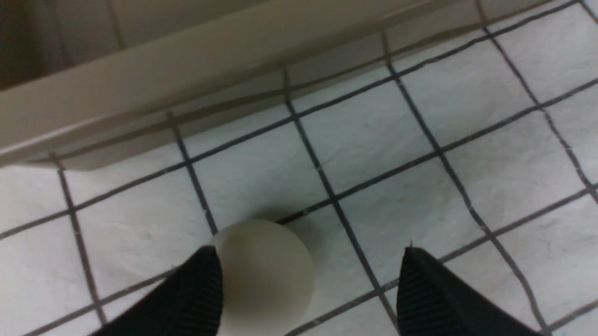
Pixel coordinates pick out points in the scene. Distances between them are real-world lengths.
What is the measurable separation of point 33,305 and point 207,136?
0.091 metres

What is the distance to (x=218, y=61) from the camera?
86 mm

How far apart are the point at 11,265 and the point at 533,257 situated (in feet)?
0.661

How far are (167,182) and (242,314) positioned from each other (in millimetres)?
69

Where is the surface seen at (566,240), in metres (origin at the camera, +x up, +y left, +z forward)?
(-0.026, -0.105, 0.167)

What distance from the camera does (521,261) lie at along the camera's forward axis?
0.540 ft

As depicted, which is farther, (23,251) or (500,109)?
(500,109)

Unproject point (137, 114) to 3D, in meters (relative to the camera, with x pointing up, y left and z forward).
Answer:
(0.012, 0.033, 0.086)

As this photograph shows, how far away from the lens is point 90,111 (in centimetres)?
8.4

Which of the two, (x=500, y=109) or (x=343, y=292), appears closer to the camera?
(x=343, y=292)

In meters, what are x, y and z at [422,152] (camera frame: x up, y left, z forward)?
(0.009, -0.051, 0.179)

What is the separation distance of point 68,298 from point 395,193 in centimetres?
13.2

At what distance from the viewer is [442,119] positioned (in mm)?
184

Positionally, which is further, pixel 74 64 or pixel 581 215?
pixel 74 64

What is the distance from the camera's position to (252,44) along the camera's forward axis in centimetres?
8.7

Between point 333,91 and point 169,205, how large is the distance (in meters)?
0.086

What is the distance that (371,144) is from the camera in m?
0.180

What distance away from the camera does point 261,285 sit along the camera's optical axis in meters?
0.135

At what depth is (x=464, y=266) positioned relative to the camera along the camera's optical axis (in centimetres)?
16.4

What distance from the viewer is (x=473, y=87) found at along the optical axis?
188 mm

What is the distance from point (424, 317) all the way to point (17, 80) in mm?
168
